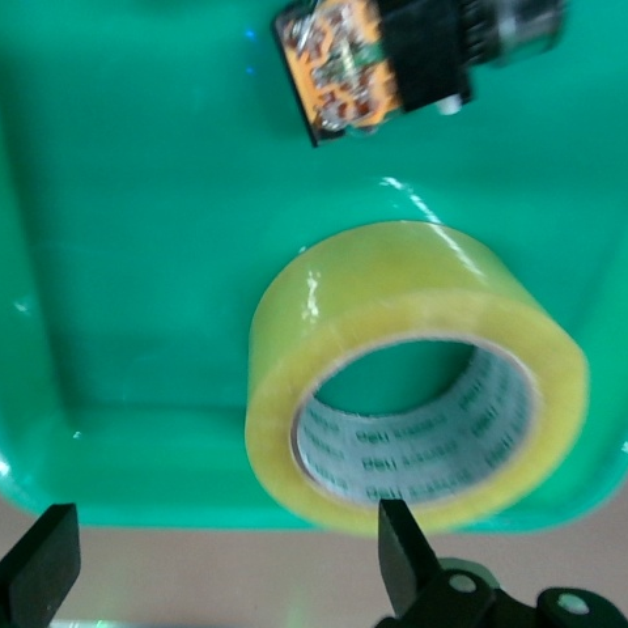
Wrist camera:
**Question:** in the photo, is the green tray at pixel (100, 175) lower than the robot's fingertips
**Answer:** No.

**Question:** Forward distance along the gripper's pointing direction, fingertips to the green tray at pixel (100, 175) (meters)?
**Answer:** About 0.008 m, forward only.

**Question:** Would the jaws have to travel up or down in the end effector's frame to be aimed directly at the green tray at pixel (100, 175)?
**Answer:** It's up.

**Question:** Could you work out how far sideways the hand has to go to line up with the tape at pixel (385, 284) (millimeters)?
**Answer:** Should be 46 mm right.

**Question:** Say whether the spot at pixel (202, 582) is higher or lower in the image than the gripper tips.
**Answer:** In the image, the spot at pixel (202, 582) appears lower than the gripper tips.

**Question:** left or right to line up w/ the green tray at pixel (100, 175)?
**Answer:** Left, no doubt.

